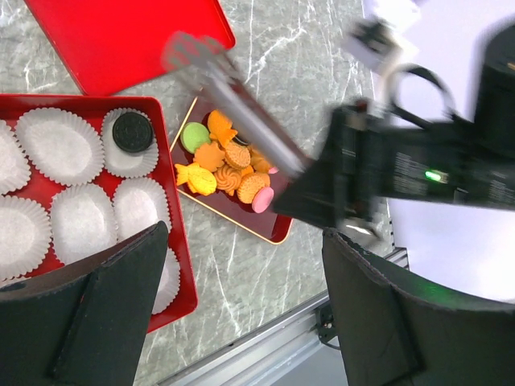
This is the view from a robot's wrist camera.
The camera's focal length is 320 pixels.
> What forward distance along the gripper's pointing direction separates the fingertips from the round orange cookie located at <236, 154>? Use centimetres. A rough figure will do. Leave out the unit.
24
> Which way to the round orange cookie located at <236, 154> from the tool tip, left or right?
left
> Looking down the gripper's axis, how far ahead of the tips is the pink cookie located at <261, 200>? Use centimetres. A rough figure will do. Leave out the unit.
22
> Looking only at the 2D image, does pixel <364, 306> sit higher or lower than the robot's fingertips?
lower
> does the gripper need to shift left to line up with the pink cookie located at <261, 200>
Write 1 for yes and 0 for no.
0
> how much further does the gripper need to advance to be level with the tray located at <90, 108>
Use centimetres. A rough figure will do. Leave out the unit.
20
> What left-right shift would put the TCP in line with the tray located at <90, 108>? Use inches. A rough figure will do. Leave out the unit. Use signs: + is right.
-7
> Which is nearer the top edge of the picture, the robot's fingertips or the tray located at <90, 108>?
the tray located at <90, 108>
